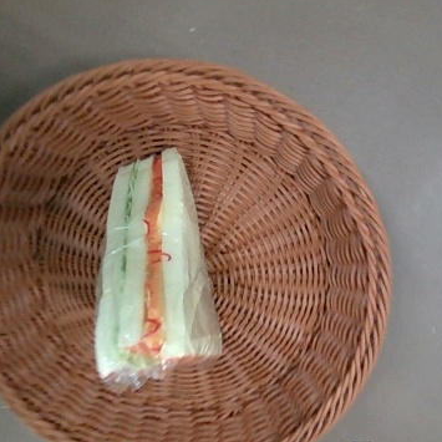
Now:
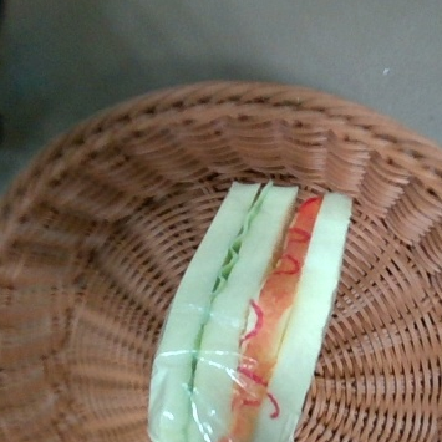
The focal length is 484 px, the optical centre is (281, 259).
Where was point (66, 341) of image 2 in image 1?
[45, 304]
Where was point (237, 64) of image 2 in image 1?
[88, 60]
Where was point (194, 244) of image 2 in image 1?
[107, 196]
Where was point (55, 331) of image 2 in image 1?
[34, 298]
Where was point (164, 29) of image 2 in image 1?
[26, 53]
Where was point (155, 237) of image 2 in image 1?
[78, 202]
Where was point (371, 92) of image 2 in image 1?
[188, 48]
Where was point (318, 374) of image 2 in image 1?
[227, 255]
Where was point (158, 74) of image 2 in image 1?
[35, 87]
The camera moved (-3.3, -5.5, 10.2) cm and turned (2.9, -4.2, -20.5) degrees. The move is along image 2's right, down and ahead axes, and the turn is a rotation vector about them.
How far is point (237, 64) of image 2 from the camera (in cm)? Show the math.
Same point in image 1: (88, 60)
Lens distortion: small
Corrected for the turn = (88, 60) rotated by (-2.9, 4.2, 20.5) degrees = (204, 45)
Shift in x = 204 − 237 = -33 px
Pixels from centre = 204 − 281 = -77 px
Depth = (focal length × move right − pixels from centre × move ahead) ÷ shift = (484 × (-3.3) − (-77) × 10.2) ÷ (-33) = (-1597.2 − (-785.4)) ÷ (-33) = -811.8 ÷ (-33) = 24.6 cm
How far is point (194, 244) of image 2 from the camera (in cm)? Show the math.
Same point in image 1: (107, 196)
Lens distortion: small
Corrected for the turn = (107, 196) rotated by (-2.9, 4.2, 20.5) degrees = (174, 172)
Shift in y = 172 − 244 = -72 px
Pixels from centre = 172 − 259 = -87 px
Depth = (focal length × move down − pixels from centre × move ahead) ÷ shift = (484 × (-5.5) − (-87) × 10.2) ÷ (-72) = (-2662 − (-887.4)) ÷ (-72) = -1774.6 ÷ (-72) = 24.6 cm
